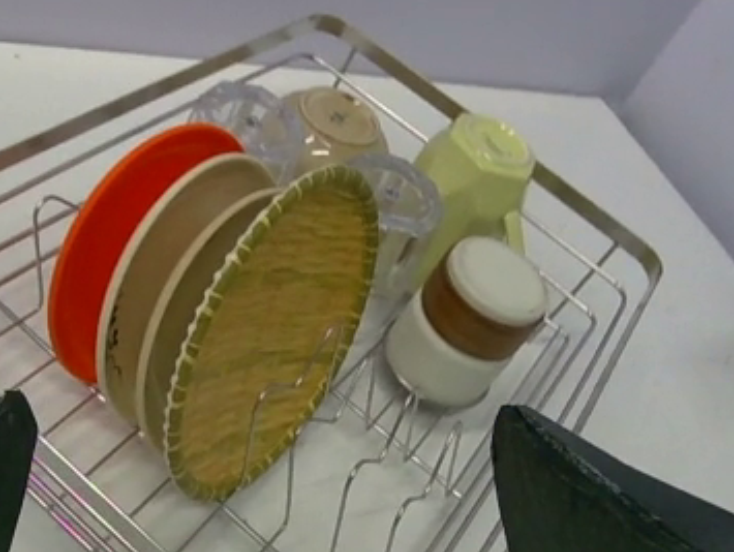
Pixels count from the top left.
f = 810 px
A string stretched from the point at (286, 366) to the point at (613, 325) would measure 33.9 cm.
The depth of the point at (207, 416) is 37.4 cm.
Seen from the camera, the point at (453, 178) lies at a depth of 51.5 cm.
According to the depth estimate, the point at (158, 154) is 38.0 cm from the camera.
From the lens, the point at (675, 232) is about 83.7 cm away.
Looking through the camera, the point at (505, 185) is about 51.6 cm away.
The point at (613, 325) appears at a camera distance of 67.5 cm.
